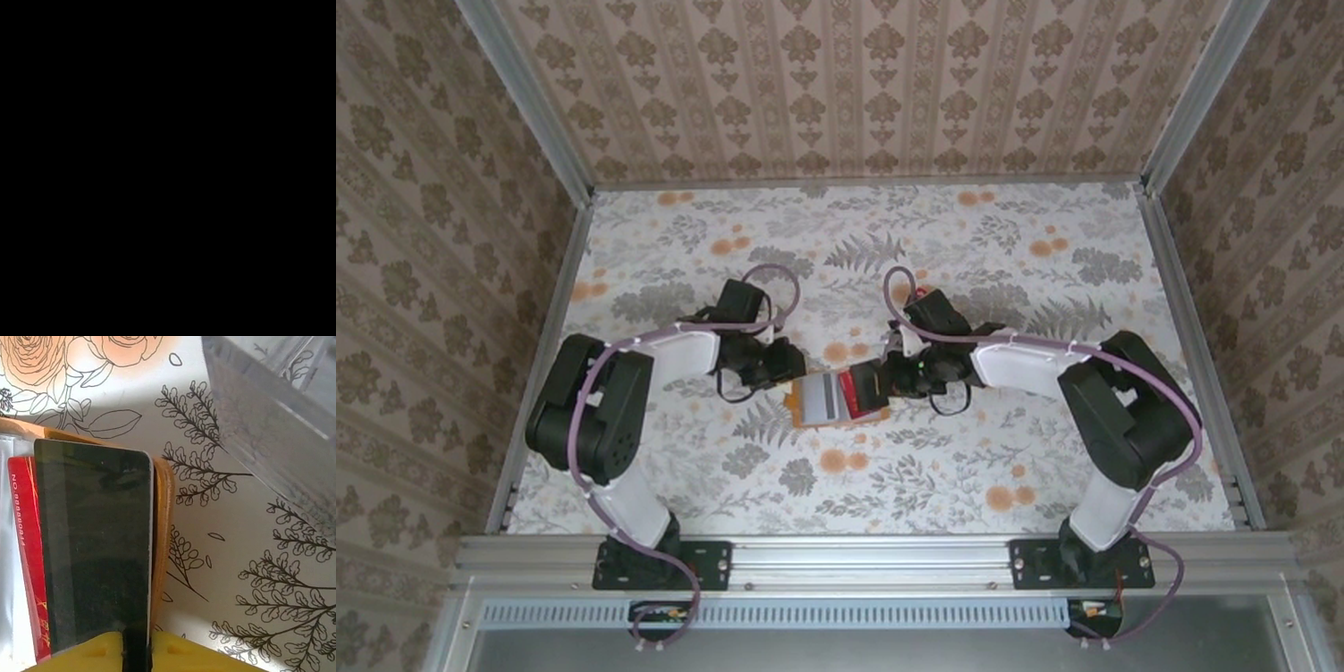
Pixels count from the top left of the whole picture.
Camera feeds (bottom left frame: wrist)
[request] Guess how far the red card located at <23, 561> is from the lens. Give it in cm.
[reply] Approximately 12.2 centimeters.
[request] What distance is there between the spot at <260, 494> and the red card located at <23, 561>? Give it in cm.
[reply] Around 8.5 centimeters.
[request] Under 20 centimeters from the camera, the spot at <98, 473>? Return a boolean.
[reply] True
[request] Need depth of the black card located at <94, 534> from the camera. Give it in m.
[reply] Depth: 0.096 meters.
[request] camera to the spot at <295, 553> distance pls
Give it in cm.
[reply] Maybe 9.2 centimeters.
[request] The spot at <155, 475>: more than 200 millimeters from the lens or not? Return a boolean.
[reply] False
